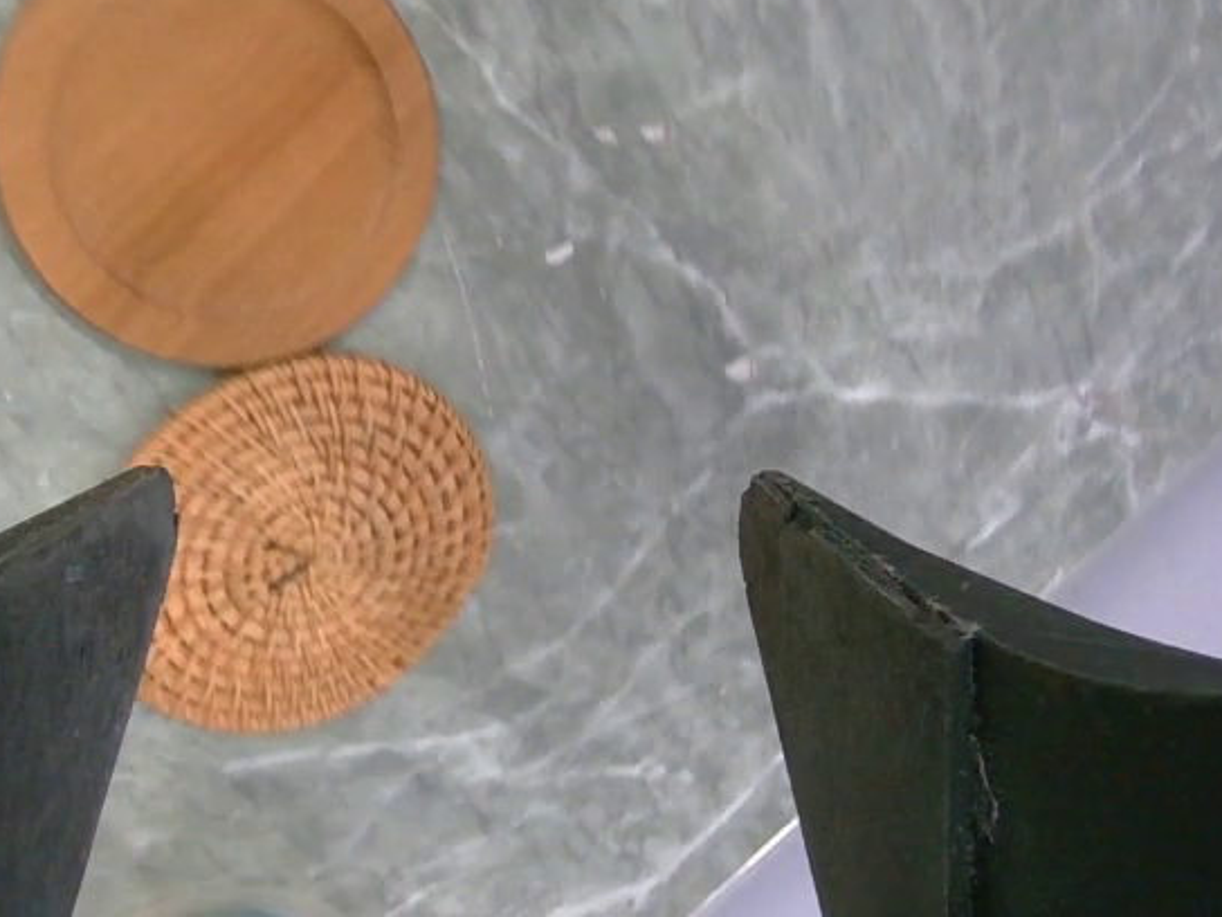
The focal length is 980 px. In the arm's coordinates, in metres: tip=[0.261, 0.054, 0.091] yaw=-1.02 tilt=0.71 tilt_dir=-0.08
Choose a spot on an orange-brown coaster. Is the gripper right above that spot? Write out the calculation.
Orange-brown coaster: pixel (212, 97)
Where the gripper would land: (302, 353)
Error right in the image ≈ -0.015 m
Error up in the image ≈ 0.055 m
Image right, in the arm's axes = (cos(yaw), sin(yaw)) = (cos(-1.02), sin(-1.02)) = (0.523, -0.852)
Image up, in the arm's axes = (-sin(yaw), cos(yaw)) = (0.852, 0.523)
Move = error right × image right + error up × image up = -0.015 × (0.523, -0.852) + 0.055 × (0.852, 0.523) = (0.039, 0.042) m
New position = tip + move = (0.261, 0.054) + (0.039, 0.042) = (0.300, 0.096) m
Distance to move = √(0.039² + 0.042²) = 0.057 m
Lined up (within 0.02 m)? 0.057 ≥ 0.02, so no
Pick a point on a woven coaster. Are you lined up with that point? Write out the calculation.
Woven coaster: pixel (324, 461)
Where the gripper would land: (302, 353)
Error right in the image ≈ 0.004 m
Error up in the image ≈ -0.028 m
Image right, in the arm's axes = (cos(yaw), sin(yaw)) = (cos(-1.02), sin(-1.02)) = (0.523, -0.852)
Image up, in the arm's axes = (-sin(yaw), cos(yaw)) = (0.852, 0.523)
Move = error right × image right + error up × image up = 0.004 × (0.523, -0.852) + (-0.028) × (0.852, 0.523) = (-0.022, -0.018) m
New position = tip + move = (0.261, 0.054) + (-0.022, -0.018) = (0.239, 0.036) m
Distance to move = √((-0.022)² + (-0.018)²) = 0.028 m
Lined up (within 0.02 m)? 0.028 ≥ 0.02, so no
